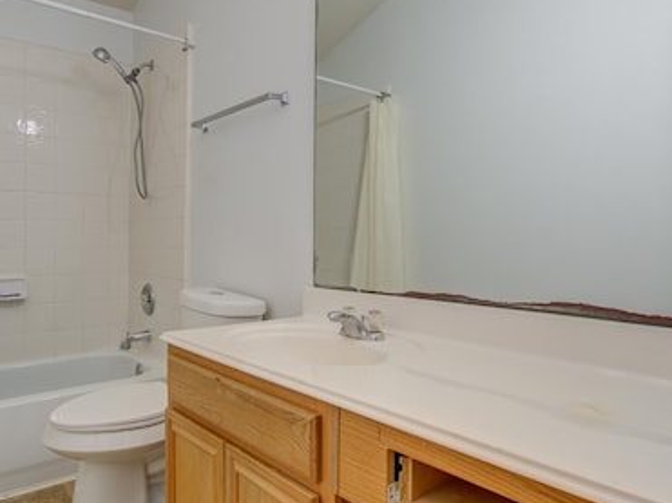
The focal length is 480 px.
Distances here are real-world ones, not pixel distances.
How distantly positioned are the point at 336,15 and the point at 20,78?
6.35ft

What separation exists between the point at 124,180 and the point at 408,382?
2505 millimetres

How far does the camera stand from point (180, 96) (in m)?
2.27

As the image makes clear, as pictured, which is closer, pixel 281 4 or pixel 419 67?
pixel 419 67

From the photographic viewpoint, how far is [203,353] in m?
1.11

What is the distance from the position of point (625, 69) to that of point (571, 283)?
434mm

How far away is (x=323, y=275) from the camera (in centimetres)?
157

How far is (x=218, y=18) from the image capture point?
2.03 meters

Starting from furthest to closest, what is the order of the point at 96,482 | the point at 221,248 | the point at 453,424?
the point at 221,248 > the point at 96,482 > the point at 453,424

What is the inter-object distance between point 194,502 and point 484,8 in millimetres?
1421

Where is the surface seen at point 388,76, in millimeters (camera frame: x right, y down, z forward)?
(144, -506, 1393)

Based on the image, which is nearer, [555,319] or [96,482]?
[555,319]

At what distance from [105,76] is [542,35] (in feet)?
8.27

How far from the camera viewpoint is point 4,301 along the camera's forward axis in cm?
237

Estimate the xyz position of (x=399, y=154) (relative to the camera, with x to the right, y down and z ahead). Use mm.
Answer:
(172, -275, 1372)

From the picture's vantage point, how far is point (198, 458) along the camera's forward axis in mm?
1146

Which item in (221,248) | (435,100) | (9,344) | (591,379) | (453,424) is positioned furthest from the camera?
(9,344)

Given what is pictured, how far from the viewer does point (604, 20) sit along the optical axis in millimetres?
1020

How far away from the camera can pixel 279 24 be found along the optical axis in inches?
68.0

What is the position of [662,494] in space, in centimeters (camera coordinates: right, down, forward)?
(33, 25, 53)

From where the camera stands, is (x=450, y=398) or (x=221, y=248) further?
(x=221, y=248)

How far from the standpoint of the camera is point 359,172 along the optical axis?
147cm

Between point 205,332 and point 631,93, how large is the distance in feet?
3.65
